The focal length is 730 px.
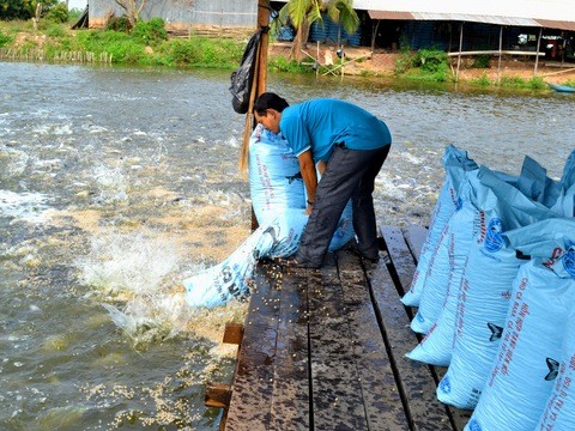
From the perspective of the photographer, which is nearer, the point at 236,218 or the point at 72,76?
the point at 236,218

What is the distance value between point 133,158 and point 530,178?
8325 millimetres

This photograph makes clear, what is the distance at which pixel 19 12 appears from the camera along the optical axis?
126 ft

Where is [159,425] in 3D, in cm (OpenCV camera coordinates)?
(-74, 122, 422)

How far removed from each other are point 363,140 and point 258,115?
28.1 inches

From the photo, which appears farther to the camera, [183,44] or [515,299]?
[183,44]

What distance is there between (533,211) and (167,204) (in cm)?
618

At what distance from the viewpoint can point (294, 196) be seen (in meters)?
5.07

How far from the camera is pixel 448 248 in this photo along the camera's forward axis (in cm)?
335

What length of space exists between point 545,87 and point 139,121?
19194 mm

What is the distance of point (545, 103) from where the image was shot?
2305 centimetres

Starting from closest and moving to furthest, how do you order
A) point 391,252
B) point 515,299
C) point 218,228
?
point 515,299
point 391,252
point 218,228

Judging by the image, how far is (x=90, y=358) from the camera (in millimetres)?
4944

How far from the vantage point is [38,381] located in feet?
15.2

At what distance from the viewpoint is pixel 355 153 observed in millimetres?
4571

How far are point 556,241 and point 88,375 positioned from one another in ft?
10.9

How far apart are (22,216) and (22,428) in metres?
4.09

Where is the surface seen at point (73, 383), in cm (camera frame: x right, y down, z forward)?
(-136, 107, 461)

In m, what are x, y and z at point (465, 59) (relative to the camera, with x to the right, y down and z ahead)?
(7.59, -6.67, 31.17)

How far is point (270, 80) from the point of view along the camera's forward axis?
2514 centimetres

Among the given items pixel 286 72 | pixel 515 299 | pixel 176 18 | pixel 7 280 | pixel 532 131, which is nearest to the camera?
pixel 515 299

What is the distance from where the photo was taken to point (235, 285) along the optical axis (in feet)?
15.0

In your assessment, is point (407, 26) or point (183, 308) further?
point (407, 26)
